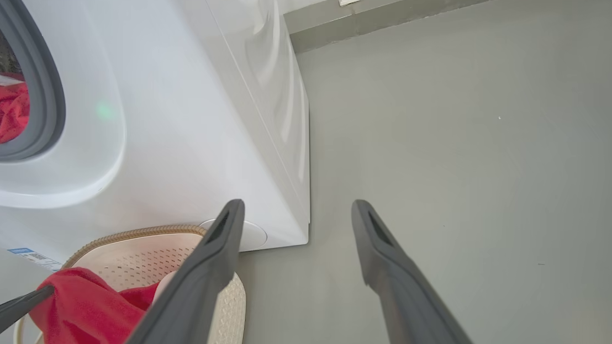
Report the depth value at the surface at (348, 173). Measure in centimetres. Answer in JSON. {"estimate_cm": 57}
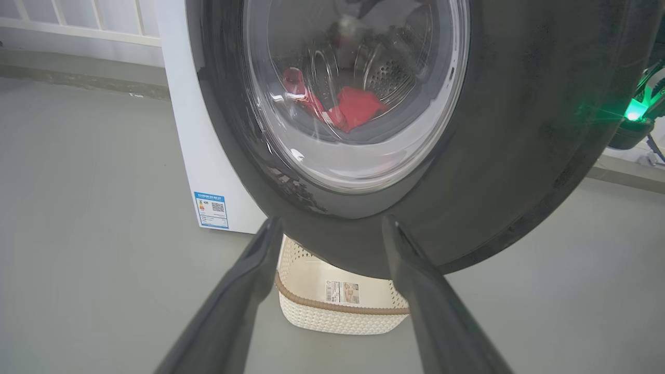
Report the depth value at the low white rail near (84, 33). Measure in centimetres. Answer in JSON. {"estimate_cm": 105}
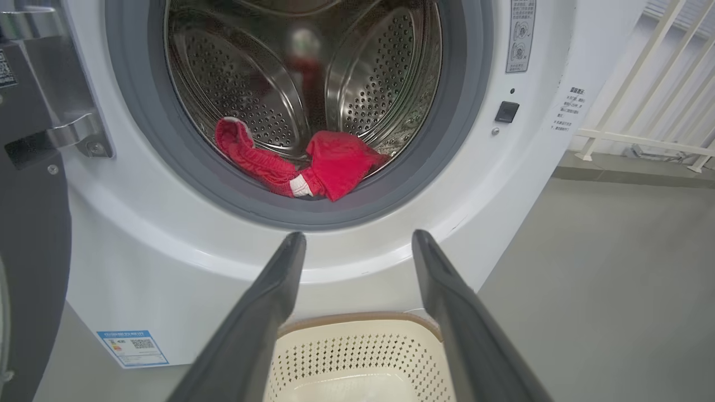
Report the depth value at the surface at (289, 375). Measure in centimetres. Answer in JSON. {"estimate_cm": 45}
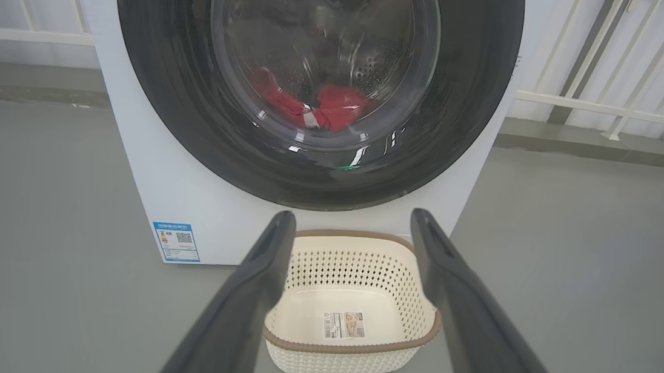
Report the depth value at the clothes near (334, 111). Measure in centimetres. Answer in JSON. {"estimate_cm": 53}
